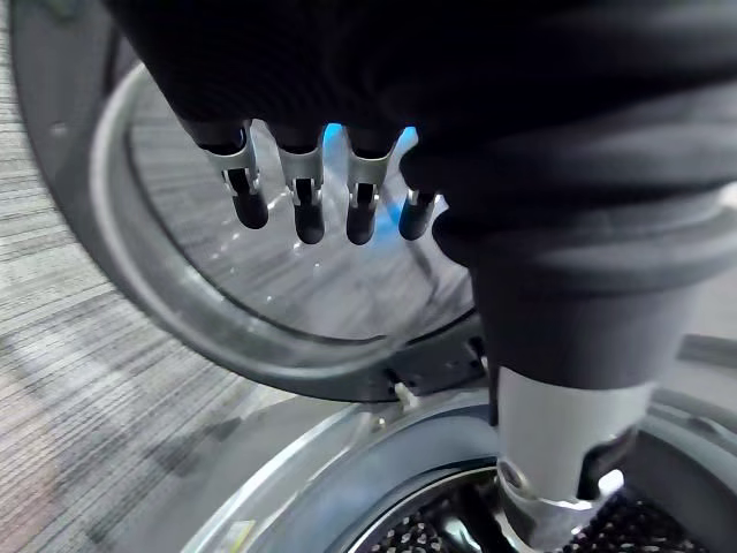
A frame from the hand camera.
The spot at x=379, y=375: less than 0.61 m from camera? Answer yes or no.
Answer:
Yes.
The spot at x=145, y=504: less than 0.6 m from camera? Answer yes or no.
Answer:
Yes.
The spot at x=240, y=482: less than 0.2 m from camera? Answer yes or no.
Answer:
No.
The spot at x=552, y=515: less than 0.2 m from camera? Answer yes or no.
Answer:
Yes.
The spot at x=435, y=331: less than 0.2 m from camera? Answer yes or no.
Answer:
No.
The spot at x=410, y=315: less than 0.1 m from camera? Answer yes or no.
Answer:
No.
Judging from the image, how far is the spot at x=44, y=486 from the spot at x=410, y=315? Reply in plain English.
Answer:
That's roughly 0.43 m.
